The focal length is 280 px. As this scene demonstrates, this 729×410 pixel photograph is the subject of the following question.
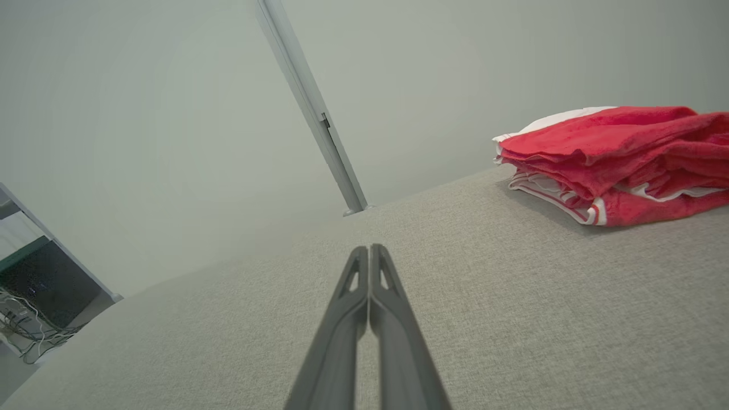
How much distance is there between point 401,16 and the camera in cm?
56.3

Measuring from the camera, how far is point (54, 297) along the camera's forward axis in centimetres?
162.3

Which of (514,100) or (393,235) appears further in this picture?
(514,100)

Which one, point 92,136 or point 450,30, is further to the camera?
point 92,136

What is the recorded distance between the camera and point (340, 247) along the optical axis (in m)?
0.37

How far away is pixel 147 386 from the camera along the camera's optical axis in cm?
27.9

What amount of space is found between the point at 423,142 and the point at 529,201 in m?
0.43

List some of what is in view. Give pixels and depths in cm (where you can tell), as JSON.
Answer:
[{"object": "dark screen", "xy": [40, 285]}, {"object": "folded red garment", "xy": [615, 163], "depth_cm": 20.6}]

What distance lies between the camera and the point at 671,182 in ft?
0.69

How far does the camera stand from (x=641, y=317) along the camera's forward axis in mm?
163

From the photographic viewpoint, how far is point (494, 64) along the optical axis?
1.948 ft

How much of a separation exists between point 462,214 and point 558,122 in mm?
140

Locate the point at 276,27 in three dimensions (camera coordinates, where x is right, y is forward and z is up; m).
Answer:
(-0.190, 0.601, 0.437)

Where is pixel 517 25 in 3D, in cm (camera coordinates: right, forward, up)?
(31.2, 55.5, 41.2)

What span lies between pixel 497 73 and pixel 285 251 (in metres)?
0.58

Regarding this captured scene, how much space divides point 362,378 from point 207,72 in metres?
0.75

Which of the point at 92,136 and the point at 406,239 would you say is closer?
the point at 406,239

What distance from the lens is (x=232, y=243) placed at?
2.954ft
